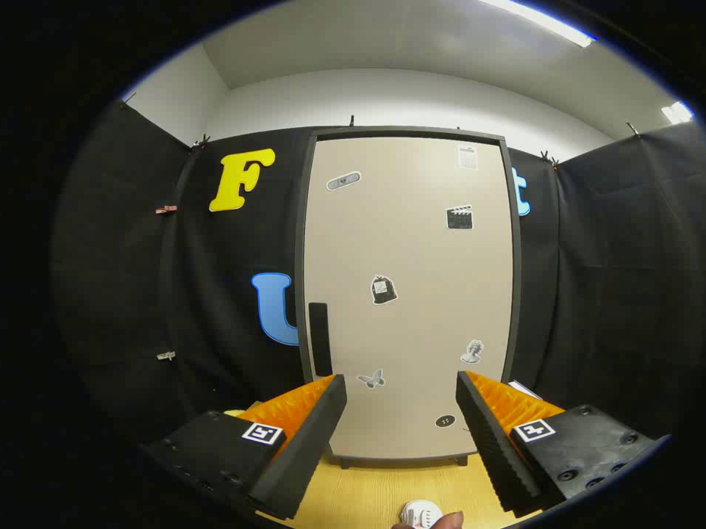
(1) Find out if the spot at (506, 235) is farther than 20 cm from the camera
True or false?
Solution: true
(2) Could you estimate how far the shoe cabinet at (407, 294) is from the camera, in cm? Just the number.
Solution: 38.4
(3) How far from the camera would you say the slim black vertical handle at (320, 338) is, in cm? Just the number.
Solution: 41.0
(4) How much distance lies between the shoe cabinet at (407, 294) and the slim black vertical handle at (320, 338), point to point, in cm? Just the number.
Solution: 17.8
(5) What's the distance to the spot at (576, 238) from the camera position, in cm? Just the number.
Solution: 73.6
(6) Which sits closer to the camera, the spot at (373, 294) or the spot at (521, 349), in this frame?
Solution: spot at (373, 294)
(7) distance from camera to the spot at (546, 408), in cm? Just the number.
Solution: 6.7
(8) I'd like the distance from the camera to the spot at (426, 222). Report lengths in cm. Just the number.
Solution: 38.1
